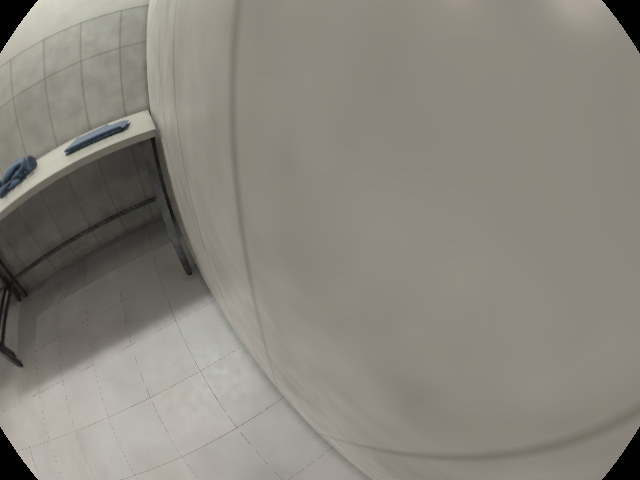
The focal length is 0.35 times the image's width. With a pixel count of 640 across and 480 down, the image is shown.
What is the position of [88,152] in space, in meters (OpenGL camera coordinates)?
(-0.791, 0.299, -0.421)

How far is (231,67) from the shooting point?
98 millimetres

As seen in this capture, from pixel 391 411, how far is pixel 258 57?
0.739ft

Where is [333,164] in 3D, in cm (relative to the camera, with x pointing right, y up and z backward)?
(0.5, 2.7, -7.5)

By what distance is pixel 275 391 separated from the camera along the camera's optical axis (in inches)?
29.17

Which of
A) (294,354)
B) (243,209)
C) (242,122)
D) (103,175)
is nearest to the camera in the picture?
(242,122)

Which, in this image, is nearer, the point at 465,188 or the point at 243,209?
the point at 465,188

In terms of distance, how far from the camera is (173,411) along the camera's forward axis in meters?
0.573

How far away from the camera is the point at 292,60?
0.066 m

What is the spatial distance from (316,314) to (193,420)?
935mm

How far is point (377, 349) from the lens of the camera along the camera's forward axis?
0.331ft

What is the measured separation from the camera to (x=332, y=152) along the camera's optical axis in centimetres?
7.3

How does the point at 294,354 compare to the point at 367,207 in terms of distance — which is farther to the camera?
the point at 294,354

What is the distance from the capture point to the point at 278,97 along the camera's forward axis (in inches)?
3.19

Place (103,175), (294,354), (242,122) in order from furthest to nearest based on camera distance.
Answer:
(103,175), (294,354), (242,122)

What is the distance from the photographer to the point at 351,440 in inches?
10.71

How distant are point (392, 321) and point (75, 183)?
5.715ft

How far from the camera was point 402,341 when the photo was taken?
0.276 ft

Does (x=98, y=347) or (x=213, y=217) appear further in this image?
(x=98, y=347)

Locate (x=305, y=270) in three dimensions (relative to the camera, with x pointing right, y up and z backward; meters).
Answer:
(-0.008, -0.017, -0.123)

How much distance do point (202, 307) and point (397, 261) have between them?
3.696ft

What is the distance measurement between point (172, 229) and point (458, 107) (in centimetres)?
108.2

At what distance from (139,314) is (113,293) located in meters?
0.278
